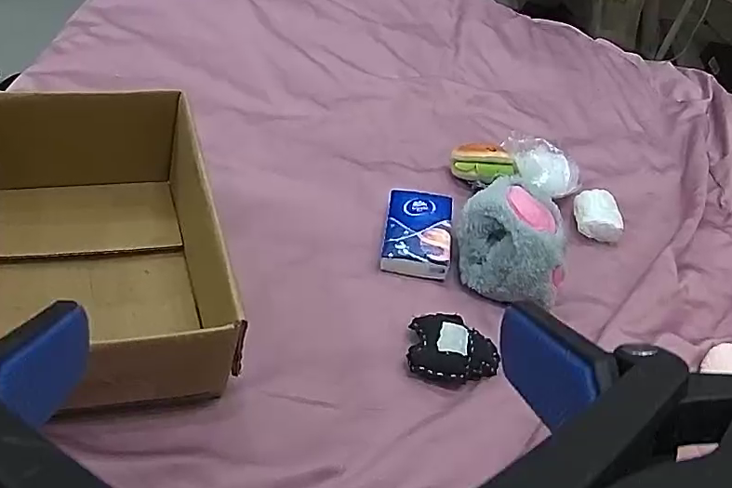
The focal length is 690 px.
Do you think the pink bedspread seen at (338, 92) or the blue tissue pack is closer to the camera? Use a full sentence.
Of the blue tissue pack and the pink bedspread seen at (338, 92), the one nearer the lens is the blue tissue pack.
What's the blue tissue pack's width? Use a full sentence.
Edge to edge, the blue tissue pack spans 2.1 in.
